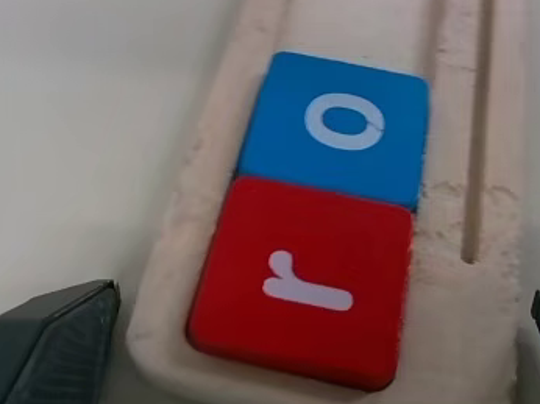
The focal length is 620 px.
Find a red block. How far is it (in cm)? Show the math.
Location: (305, 273)
Endpoints: (208, 257), (403, 303)
Apparent size = √((403 - 208)² + (303 - 257)²) = 200 px
True size ≈ 2.9 cm
Depth = focal length × true size / apparent size = 620 × 2.9 / 200 = 9.0 cm
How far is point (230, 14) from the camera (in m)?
0.133
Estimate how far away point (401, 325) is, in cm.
9.1
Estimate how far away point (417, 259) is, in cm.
9.9
